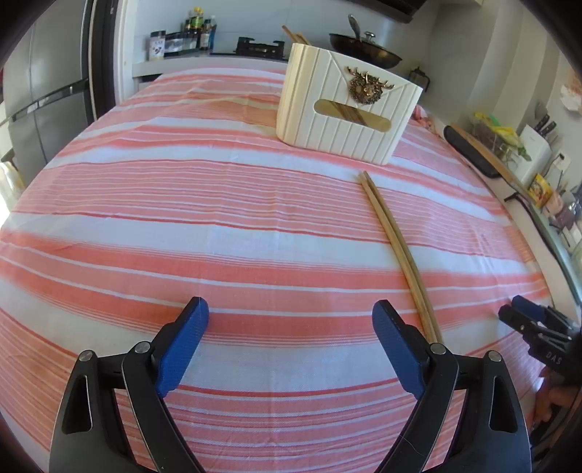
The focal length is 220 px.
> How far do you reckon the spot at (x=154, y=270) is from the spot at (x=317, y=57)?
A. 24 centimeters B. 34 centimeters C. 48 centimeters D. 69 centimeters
A.
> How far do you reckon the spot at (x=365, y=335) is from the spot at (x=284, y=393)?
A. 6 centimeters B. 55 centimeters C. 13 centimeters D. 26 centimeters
A.
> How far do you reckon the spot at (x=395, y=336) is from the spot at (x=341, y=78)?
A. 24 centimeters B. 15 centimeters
A.
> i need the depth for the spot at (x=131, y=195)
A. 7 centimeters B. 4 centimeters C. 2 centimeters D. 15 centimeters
D.
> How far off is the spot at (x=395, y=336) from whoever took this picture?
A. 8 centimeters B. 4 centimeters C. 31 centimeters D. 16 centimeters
A.
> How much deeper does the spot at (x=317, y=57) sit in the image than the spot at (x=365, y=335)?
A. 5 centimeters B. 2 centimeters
A.
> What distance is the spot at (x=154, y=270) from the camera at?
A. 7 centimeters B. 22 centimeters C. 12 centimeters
C.
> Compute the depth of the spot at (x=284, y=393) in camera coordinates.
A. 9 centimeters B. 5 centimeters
A.
